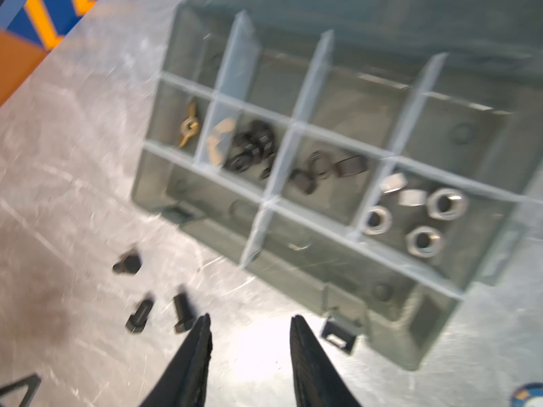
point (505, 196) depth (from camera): 0.15m.
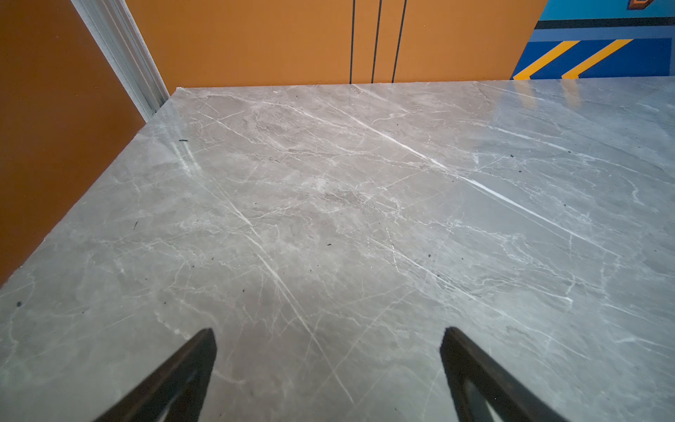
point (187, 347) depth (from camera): 0.08m.
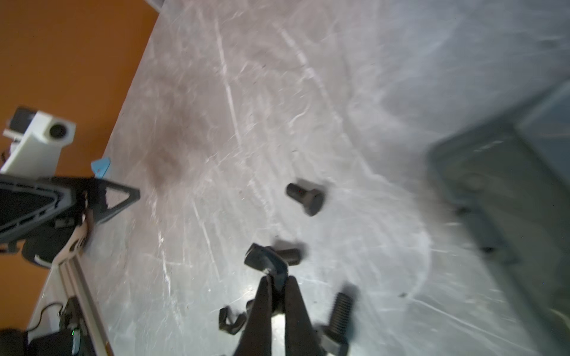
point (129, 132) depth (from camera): 0.50m.
